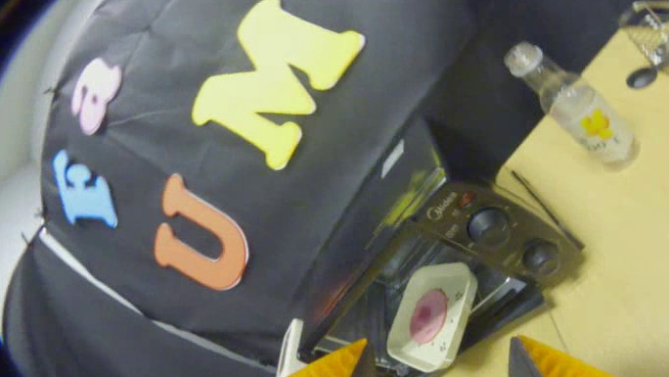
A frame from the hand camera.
Checking: how far is pixel (571, 296) from my camera right now? Roughly is fine. -> 0.23 meters
what is distance of pixel (518, 220) to the camera
Roughly is fine. -> 0.23 meters
Can you estimate how far pixel (571, 296) is from pixel (206, 74)? Roughly is fine. -> 0.79 meters
Judging by depth only, is pixel (403, 11) nearer to the viewer than pixel (206, 74)? (Y/N) -> Y
How far are pixel (485, 236) and pixel (403, 11) from each other? Roughly is fine. -> 0.50 meters
